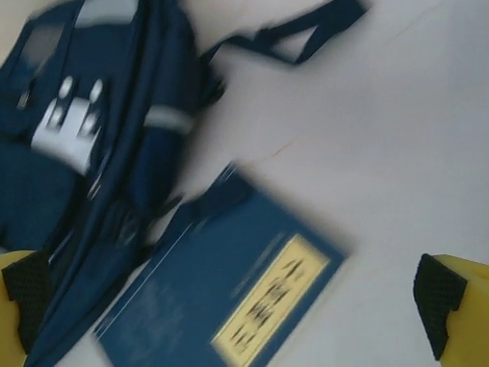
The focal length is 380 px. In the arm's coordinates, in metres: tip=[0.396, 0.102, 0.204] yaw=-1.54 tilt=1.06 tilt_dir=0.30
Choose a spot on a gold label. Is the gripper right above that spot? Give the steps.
Gold label: at (298, 265)
Where the gripper would land: (355, 323)
Offset right in the image ≈ -0.031 m
Offset up in the image ≈ 0.037 m
Image right, in the arm's axes = (cos(yaw), sin(yaw)) = (cos(-1.54), sin(-1.54)) = (0.031, -1.000)
Image up, in the arm's axes = (-sin(yaw), cos(yaw)) = (1.000, 0.031)
Move = offset right × image right + offset up × image up = -0.031 × (0.031, -1.000) + 0.037 × (1.000, 0.031) = (0.036, 0.032) m
Target = tip + move = (0.396, 0.102) + (0.036, 0.032) = (0.432, 0.134) m
Length of the move = √(0.036² + 0.032²) = 0.048 m
Lined up (within 0.02 m)? 0.048 ≥ 0.02, so no
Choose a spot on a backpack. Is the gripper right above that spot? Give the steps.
Backpack: at (61, 167)
Where the gripper would land: (355, 323)
Offset right in the image ≈ -0.236 m
Offset up in the image ≈ 0.132 m
Image right, in the arm's axes = (cos(yaw), sin(yaw)) = (cos(-1.54), sin(-1.54)) = (0.031, -1.000)
Image up, in the arm's axes = (-sin(yaw), cos(yaw)) = (1.000, 0.031)
Move = offset right × image right + offset up × image up = -0.236 × (0.031, -1.000) + 0.132 × (1.000, 0.031) = (0.125, 0.240) m
Target = tip + move = (0.396, 0.102) + (0.125, 0.240) = (0.521, 0.342) m
Length of the move = √(0.125² + 0.240²) = 0.271 m
Lined up (within 0.02 m)? 0.271 ≥ 0.02, so no
